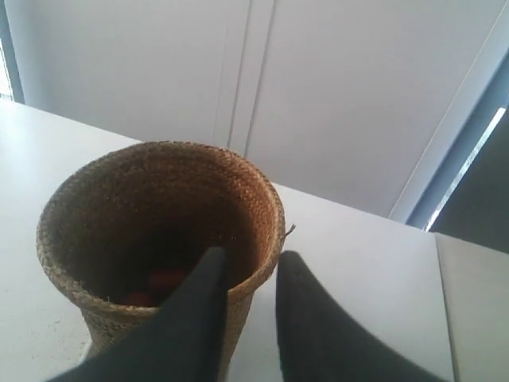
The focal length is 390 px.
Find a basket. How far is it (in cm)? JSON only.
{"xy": [151, 203], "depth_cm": 56.0}
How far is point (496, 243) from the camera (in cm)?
107.9
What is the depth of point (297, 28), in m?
1.005
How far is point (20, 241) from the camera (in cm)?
66.0
